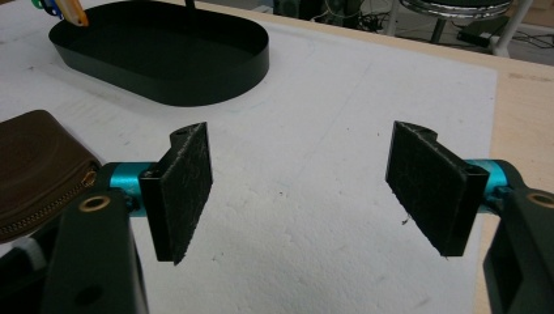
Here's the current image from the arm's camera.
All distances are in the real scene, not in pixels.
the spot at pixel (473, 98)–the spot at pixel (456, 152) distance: 8.5 centimeters
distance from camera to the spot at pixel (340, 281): 15.9 centimeters
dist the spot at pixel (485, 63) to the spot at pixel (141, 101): 38.3 centimeters
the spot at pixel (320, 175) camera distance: 21.2 centimeters
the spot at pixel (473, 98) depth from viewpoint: 27.2 centimeters
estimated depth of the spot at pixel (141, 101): 28.9 centimeters
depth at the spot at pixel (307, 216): 18.9 centimeters
